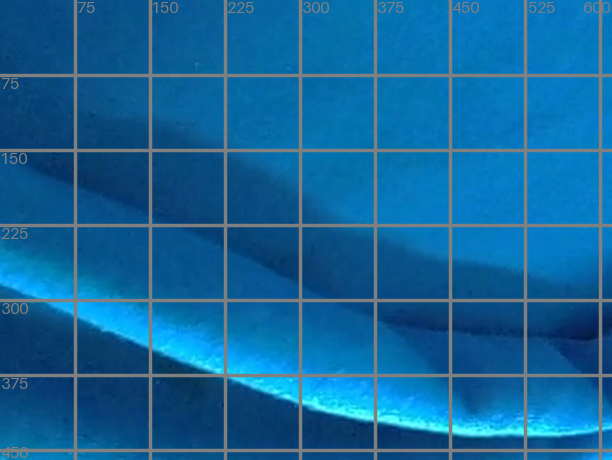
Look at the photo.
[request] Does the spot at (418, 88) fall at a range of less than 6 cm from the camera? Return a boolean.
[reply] False
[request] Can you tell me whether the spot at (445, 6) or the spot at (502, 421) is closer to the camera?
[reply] The spot at (445, 6).
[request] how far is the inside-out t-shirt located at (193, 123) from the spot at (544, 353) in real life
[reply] 11.1 cm.
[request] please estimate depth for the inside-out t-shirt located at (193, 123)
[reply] 11.9 cm.
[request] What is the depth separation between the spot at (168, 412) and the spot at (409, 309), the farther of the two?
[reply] 3.7 cm.
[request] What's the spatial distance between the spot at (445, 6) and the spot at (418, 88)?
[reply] 1.4 cm.
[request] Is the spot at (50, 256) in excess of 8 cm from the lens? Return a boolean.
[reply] True
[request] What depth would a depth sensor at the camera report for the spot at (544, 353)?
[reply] 18.6 cm.
